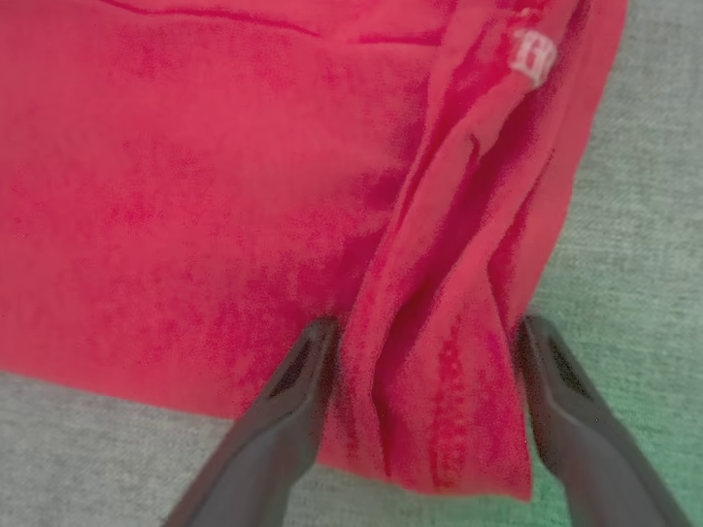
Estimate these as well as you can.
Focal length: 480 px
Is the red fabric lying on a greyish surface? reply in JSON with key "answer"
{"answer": "yes"}
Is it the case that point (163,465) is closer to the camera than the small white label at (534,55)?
No
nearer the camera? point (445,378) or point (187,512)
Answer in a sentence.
Point (187,512) is closer.
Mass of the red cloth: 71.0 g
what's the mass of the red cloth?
The red cloth has a mass of 71.0 g.
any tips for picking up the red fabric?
Pinch it gently along a raised fold and lift slowly so it doesn't slip or bunch up.
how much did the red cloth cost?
Can't tell the price of the red cloth from a photo.
